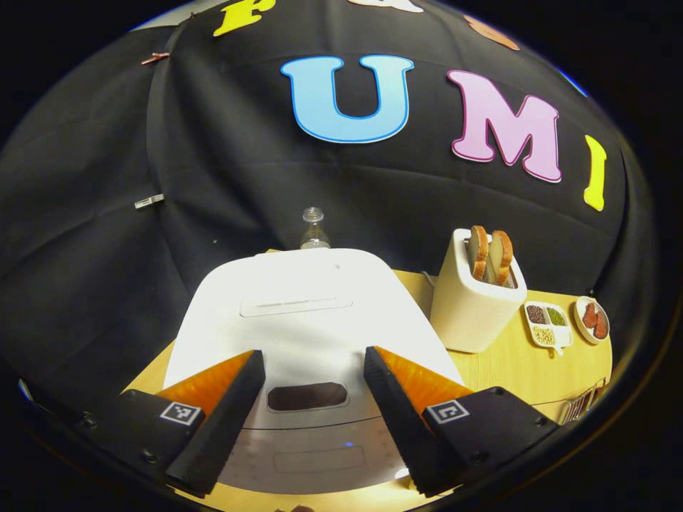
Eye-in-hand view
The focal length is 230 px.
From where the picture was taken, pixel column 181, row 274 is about 27.0 in away.
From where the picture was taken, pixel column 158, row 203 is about 22.2 in away.
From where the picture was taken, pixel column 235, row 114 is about 17.7 in away.
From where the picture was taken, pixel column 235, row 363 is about 4.6 in away.
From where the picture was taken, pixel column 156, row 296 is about 23.8 in away.
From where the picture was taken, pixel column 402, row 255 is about 23.3 in away.
